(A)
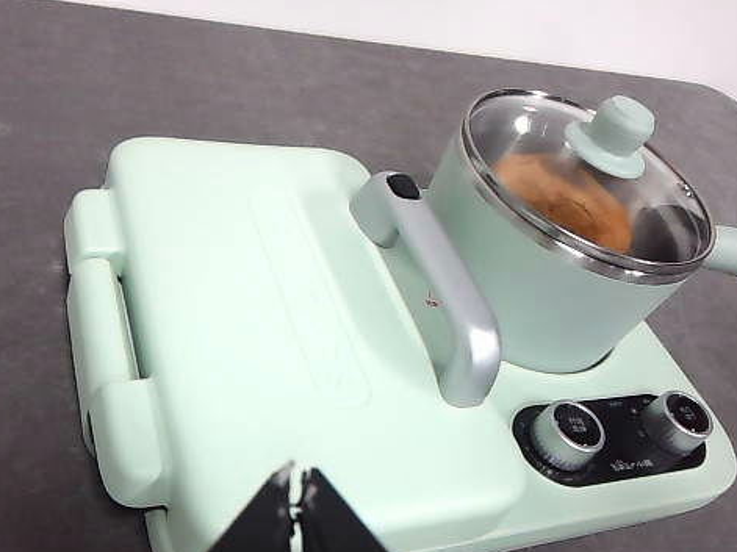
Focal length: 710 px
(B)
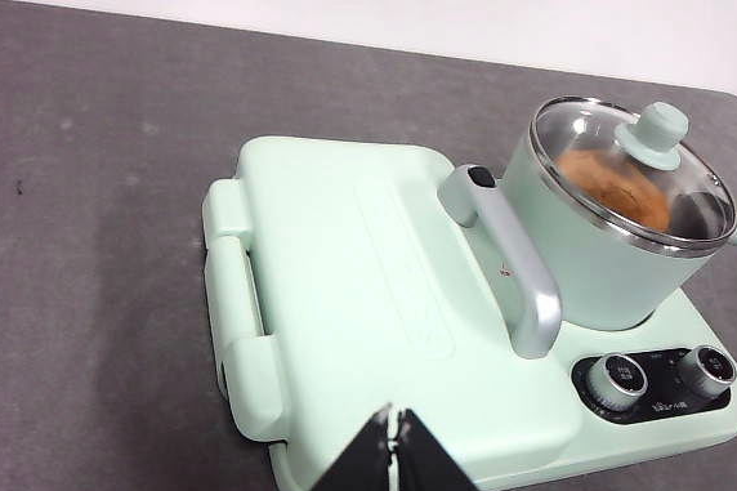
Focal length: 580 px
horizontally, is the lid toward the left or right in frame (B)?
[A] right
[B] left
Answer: [A] right
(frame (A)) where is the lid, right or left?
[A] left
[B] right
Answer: [B] right
